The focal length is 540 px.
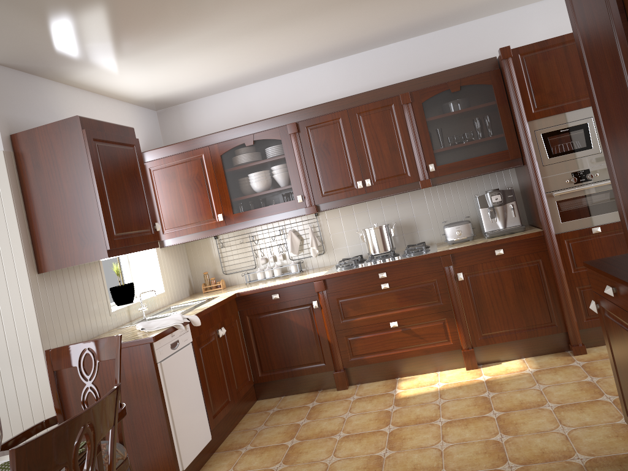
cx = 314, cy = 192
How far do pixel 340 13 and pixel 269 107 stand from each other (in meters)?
1.33

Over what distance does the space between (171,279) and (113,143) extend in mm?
1553

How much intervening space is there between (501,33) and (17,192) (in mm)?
3508

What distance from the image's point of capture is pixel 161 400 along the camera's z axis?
277 centimetres

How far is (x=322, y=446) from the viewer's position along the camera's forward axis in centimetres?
294

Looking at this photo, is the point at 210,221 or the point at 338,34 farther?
the point at 210,221

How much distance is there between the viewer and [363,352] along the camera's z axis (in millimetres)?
3810

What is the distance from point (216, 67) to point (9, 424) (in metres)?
2.54

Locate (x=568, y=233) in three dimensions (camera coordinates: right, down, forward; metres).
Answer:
(1.66, 0.27, 3.53)

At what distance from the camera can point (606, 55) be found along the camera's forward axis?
1.94m

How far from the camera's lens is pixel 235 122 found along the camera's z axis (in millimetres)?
4618

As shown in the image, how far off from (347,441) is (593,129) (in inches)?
97.1

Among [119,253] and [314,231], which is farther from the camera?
[314,231]

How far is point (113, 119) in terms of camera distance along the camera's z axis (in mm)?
4061

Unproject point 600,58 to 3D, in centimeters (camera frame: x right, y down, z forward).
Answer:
(106, -49, 201)

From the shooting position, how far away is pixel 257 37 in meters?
3.51

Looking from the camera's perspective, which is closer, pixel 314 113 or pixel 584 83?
pixel 584 83

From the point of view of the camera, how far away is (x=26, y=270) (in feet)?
9.42

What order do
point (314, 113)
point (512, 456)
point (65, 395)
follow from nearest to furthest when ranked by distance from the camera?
point (512, 456), point (65, 395), point (314, 113)

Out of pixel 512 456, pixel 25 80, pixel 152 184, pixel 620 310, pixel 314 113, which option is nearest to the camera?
pixel 620 310

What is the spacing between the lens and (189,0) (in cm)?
276

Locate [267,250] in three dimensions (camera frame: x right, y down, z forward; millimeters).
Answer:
(-389, 491, 4559)

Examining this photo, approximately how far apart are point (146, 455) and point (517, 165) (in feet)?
9.48
